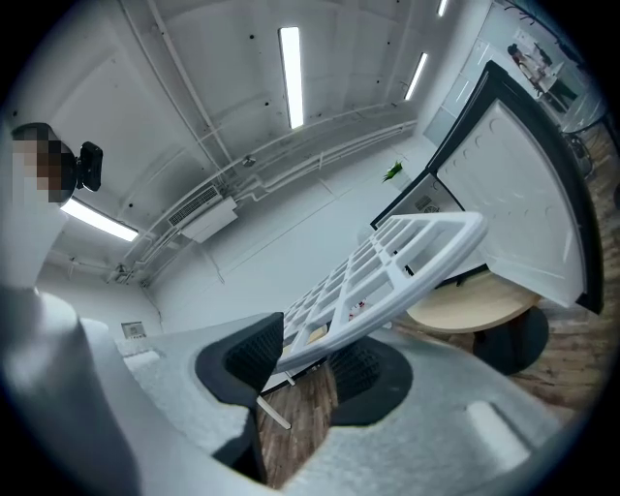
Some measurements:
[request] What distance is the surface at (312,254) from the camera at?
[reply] 256.4 centimeters.
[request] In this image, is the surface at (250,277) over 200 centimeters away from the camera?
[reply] Yep.
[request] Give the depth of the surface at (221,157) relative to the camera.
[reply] 206.1 centimeters.
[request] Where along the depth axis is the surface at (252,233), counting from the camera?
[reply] 264.1 centimeters.
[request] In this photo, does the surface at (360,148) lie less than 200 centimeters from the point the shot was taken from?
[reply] Nope.
